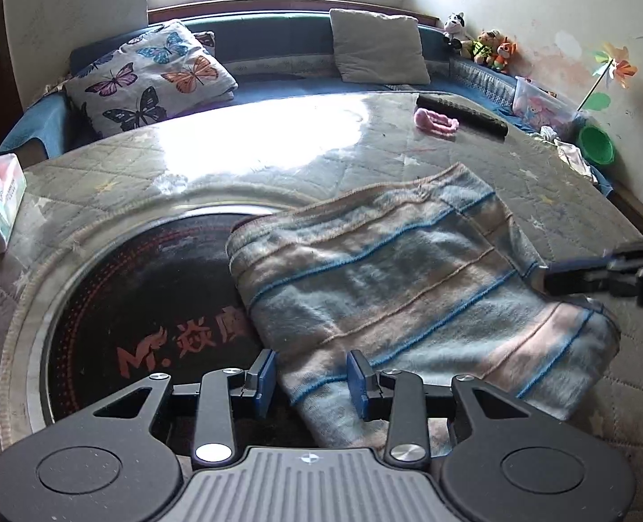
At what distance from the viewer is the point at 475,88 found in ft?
5.892

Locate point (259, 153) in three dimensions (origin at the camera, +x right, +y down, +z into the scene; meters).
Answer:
(-0.065, -0.115, 0.337)

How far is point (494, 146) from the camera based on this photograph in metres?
0.434

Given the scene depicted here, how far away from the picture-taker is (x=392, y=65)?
65.52 inches

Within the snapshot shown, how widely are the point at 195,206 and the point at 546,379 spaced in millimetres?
288

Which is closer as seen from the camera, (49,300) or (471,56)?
(49,300)

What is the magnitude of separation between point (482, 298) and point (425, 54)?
2198mm

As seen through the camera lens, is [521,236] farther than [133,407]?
Yes

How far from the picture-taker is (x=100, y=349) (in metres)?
0.173

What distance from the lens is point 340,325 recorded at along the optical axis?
179mm

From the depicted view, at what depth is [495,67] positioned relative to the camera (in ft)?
5.563

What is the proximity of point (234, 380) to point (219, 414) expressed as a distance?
0.085 ft

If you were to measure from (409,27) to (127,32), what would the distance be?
5.174ft

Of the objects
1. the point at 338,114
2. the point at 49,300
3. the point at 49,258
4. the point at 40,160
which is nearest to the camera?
the point at 49,300

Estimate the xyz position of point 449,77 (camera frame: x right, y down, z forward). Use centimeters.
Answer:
(89.8, -128.8, 194.9)

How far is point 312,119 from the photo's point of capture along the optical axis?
410mm

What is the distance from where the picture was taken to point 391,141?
0.386m

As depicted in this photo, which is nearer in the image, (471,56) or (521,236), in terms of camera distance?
(521,236)

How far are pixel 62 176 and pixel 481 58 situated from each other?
2.349m

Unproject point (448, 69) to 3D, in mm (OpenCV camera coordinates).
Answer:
(890, -1345, 1928)

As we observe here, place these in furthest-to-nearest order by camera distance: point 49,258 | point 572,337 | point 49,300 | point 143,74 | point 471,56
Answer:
1. point 471,56
2. point 143,74
3. point 49,258
4. point 49,300
5. point 572,337

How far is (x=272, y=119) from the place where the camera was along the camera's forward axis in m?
0.403

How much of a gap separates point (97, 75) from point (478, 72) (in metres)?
2.111
